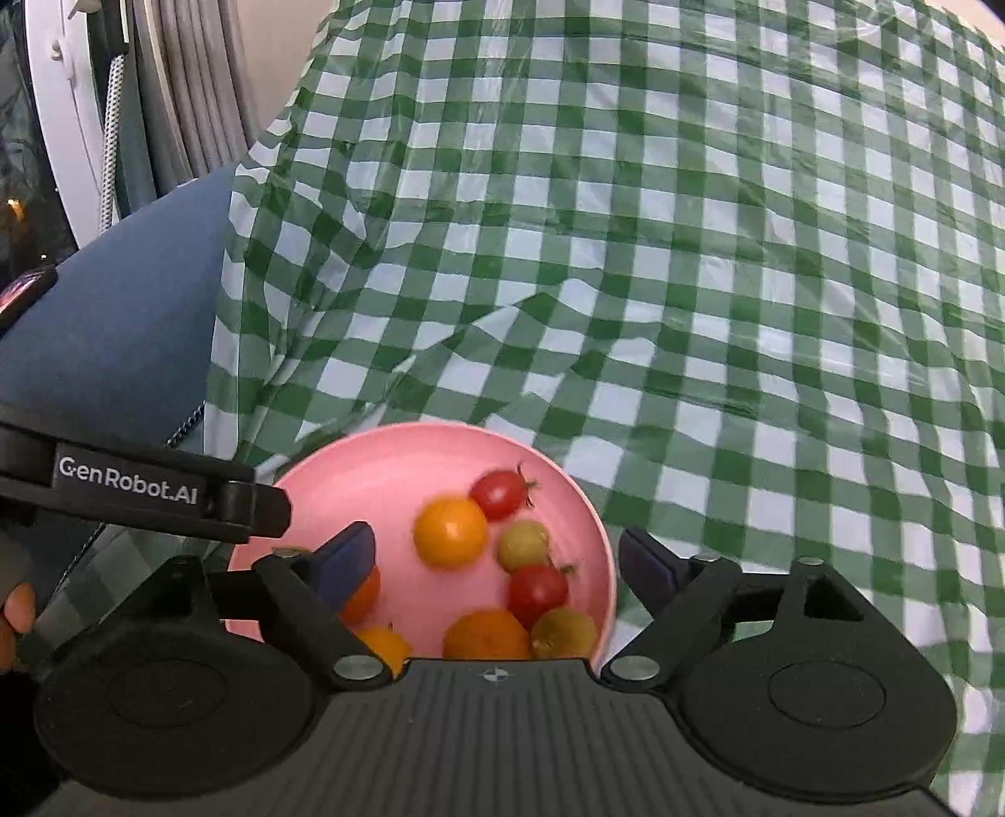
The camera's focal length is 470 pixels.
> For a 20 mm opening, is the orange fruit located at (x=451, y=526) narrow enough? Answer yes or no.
No
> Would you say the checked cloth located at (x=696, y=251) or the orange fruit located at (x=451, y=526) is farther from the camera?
checked cloth
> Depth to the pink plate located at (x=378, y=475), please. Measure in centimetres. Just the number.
27.6
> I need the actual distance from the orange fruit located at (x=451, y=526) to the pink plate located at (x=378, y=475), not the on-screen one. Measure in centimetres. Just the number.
7.5
